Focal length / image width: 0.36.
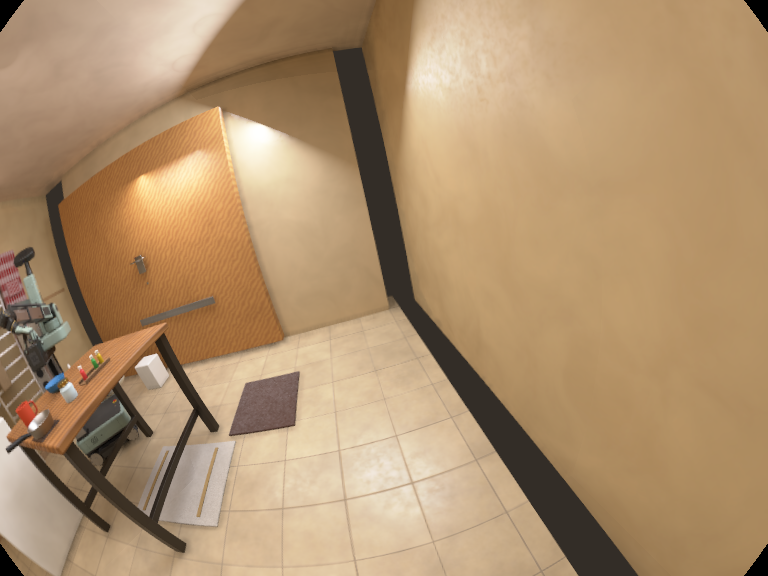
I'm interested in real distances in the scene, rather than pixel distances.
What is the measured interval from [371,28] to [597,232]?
7.155 feet

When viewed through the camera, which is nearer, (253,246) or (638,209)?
(638,209)

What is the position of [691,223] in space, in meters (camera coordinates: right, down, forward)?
(0.559, -0.117, 0.269)

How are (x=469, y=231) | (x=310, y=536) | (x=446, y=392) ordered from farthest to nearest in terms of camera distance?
(x=446, y=392) > (x=469, y=231) > (x=310, y=536)

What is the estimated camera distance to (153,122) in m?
1.619

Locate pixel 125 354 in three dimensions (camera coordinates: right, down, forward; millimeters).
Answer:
(-1247, 321, 901)

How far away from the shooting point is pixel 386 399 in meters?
1.537

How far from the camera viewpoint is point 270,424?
4.741ft

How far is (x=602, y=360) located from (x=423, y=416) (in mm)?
988

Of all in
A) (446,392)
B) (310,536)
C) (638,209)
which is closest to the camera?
(638,209)

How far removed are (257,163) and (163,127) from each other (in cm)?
109.7

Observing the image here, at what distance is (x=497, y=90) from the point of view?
27.07 inches

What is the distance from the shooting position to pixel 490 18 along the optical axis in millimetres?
528

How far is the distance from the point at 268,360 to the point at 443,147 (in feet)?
6.812

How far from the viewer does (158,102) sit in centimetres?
150.8

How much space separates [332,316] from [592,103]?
2477mm

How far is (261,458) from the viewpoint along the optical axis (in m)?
1.211

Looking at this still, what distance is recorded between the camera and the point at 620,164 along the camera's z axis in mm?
398

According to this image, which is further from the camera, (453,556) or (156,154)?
(156,154)

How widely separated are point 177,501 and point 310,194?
2389 millimetres

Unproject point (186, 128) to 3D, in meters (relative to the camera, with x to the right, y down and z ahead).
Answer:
(-1.684, -1.360, 1.671)

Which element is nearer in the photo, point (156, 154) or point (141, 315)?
point (156, 154)

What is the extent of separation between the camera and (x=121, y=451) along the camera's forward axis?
45.52 inches
